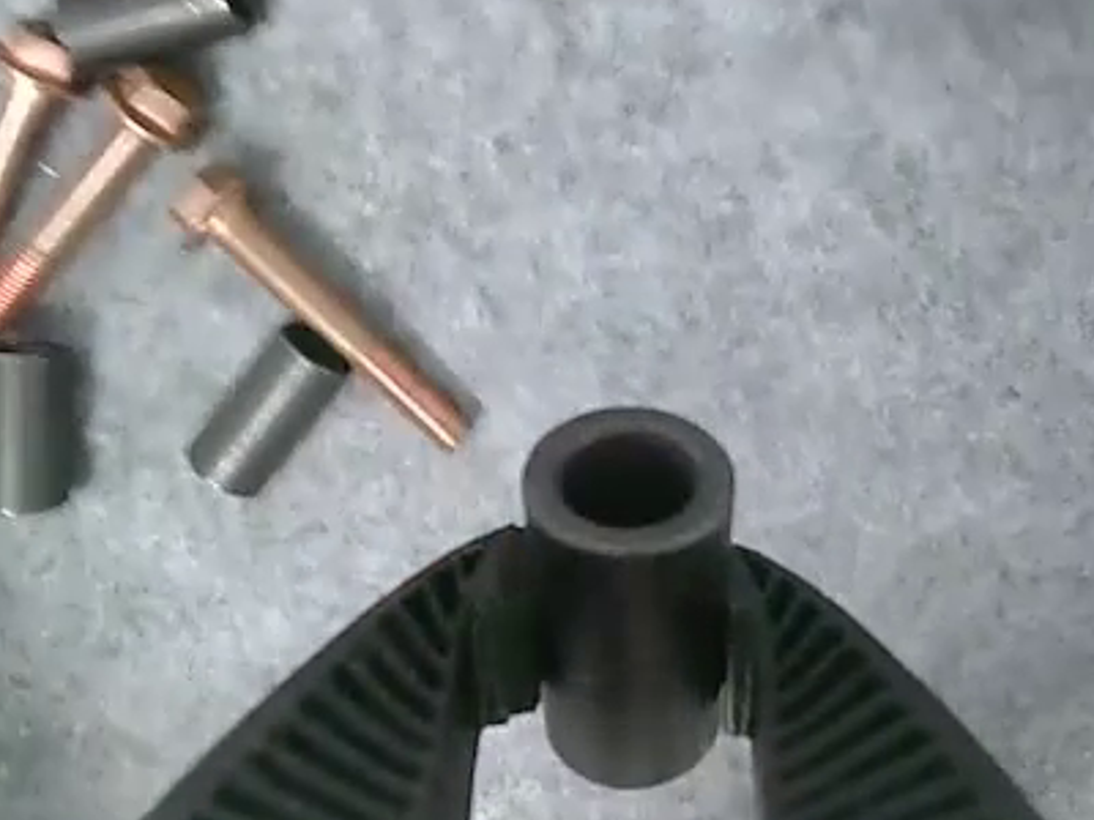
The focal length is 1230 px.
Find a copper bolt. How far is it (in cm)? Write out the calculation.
Pixel: (214, 209)
Opposite edges: (192, 185), (453, 446)
Span in pixels = √((453 − 192)² + (446 − 185)²) = 369 px
Physical span ≈ 7.2 cm
Distance = focal length × physical span ÷ span in pixels = 1230 × 7.2 ÷ 369 = 24.0 cm
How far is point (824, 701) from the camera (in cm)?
10.6
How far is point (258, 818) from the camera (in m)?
0.089
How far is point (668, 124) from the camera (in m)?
0.247
